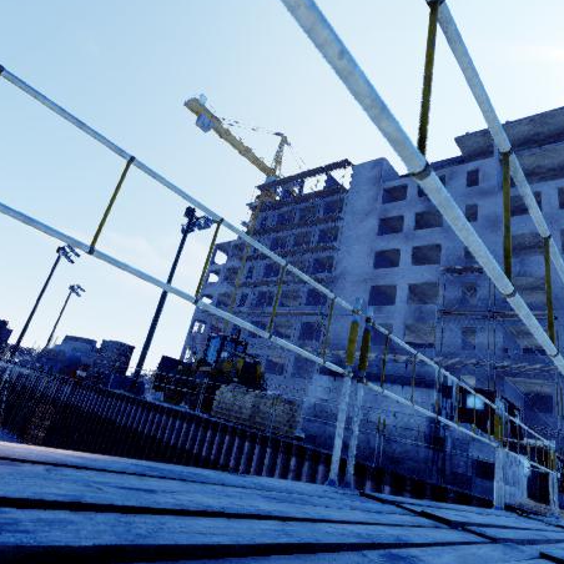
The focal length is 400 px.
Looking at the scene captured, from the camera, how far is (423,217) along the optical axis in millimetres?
43793

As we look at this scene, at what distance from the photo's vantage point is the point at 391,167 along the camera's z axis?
49067 millimetres

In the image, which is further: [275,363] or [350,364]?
[275,363]

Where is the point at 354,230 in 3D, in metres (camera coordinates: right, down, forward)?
(8.26, -6.15, 46.40)

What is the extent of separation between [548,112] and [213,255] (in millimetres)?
45257

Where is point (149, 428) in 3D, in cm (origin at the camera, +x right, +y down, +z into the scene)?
(-582, 628, 1760)

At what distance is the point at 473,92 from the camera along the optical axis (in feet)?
3.76

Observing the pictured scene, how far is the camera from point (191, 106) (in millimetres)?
66523

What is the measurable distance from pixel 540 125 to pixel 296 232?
1104 inches

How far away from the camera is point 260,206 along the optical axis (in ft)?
184

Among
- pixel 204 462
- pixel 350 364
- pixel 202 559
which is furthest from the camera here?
pixel 204 462

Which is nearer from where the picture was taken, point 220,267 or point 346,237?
point 346,237

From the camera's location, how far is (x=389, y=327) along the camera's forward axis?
1670 inches

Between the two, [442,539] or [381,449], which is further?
[381,449]

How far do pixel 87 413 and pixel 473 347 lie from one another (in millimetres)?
35192

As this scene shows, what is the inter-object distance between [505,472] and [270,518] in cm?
1093

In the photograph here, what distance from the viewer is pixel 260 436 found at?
13.7 metres

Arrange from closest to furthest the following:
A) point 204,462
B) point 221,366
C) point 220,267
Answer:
point 204,462
point 221,366
point 220,267

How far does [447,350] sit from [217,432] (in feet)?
84.7

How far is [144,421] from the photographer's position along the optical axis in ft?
59.0

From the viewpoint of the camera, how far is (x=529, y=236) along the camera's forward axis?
35.9 meters

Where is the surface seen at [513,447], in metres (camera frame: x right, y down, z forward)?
(12.24, 8.68, 23.16)

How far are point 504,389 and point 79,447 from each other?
29079 mm
